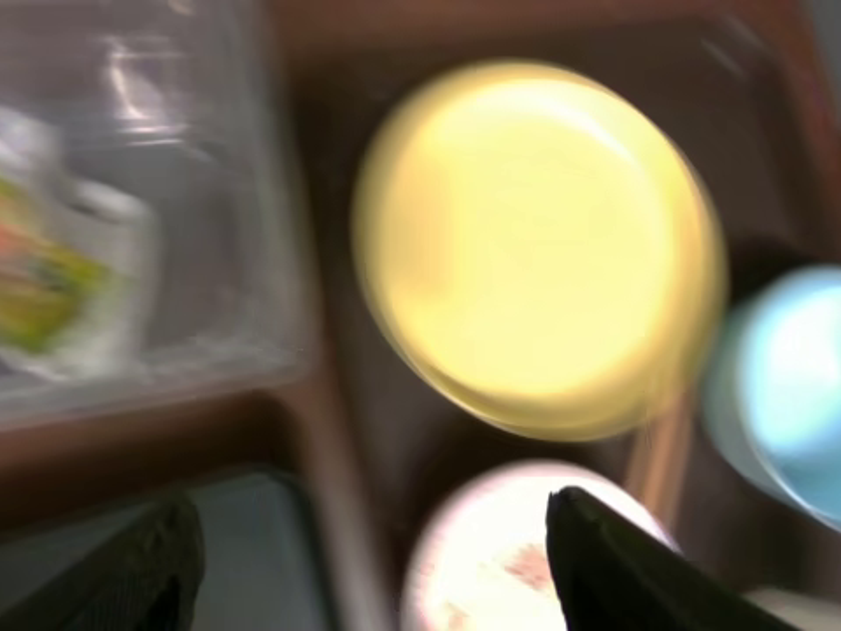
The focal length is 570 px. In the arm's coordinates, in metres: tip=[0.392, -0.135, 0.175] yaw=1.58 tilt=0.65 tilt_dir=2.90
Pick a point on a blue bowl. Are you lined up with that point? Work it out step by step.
Blue bowl: pixel (813, 384)
Spot straight below the gripper: (296, 449)
Offset right in the image: about 0.284 m
Offset up in the image: about 0.034 m
Image right, in the arm's axes = (cos(yaw), sin(yaw)) = (cos(1.58), sin(1.58)) = (-0.009, 1.000)
Image up, in the arm's axes = (-sin(yaw), cos(yaw)) = (-1.000, -0.009)
Move = offset right * image right + offset up * image up = 0.284 * (-0.009, 1.000) + 0.034 * (-1.000, -0.009) = (-0.037, 0.284) m
Target = tip + move = (0.392, -0.135) + (-0.037, 0.284) = (0.355, 0.149) m
Distance to move = sqrt((-0.037)^2 + 0.284^2) = 0.286 m
Lined up (within 0.02 m)? 0.286 >= 0.02, so no
